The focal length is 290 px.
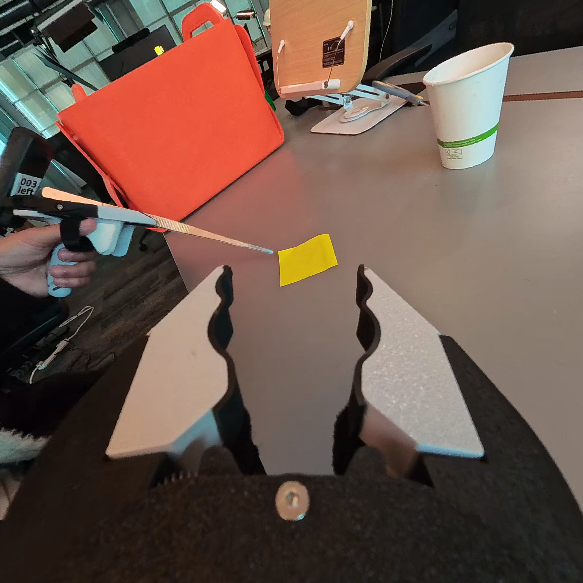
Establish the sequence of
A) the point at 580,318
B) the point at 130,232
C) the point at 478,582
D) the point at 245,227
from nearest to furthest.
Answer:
the point at 478,582, the point at 580,318, the point at 130,232, the point at 245,227

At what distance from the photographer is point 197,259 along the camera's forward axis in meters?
0.538

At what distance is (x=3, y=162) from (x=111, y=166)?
0.257 meters

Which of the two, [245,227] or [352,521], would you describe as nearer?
[352,521]

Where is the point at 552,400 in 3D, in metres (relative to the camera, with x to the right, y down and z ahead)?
(0.165, 0.069, 0.180)

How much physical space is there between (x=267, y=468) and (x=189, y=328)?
0.184 meters

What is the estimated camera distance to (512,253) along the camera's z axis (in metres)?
0.267

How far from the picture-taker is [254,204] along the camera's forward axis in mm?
607

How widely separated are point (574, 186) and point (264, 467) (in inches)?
15.57

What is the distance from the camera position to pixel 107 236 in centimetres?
37.4

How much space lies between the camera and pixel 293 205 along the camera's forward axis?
52.7 centimetres

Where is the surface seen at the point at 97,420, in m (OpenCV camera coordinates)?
(-0.044, 0.029, 0.067)

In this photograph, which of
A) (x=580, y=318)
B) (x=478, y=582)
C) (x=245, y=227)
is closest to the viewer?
(x=478, y=582)

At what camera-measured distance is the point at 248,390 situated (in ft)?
0.941

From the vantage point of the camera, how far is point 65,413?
0.331 metres

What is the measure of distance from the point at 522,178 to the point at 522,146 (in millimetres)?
75

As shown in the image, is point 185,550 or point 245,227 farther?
point 245,227

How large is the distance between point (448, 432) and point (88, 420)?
81 mm

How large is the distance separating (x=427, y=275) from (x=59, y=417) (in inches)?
16.69

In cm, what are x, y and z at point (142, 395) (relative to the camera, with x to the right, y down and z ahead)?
(-3.7, 2.6, 7.3)

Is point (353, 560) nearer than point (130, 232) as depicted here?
Yes

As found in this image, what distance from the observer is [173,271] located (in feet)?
7.352

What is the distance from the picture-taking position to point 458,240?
30.6cm
